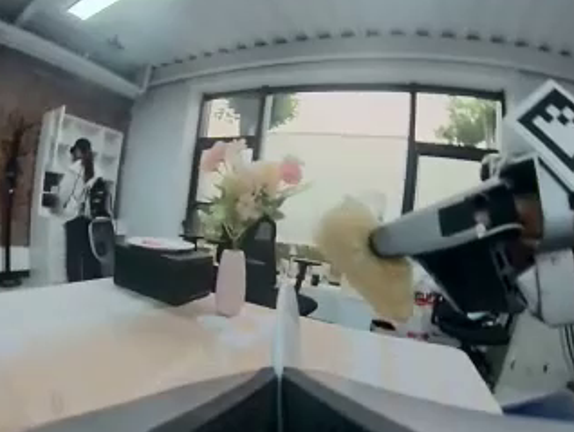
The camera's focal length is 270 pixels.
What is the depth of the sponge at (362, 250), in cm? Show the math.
Real span: about 10.1 cm
Endpoints: (328, 209), (412, 311)
Apparent span = sqrt((412 - 328)^2 + (311 - 209)^2) = 132 px
Depth = focal length * real span / apparent span = 270 * 10.1 / 132 = 20.7 cm
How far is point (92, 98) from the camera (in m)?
2.755
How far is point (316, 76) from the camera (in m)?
2.536
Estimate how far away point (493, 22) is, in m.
1.573
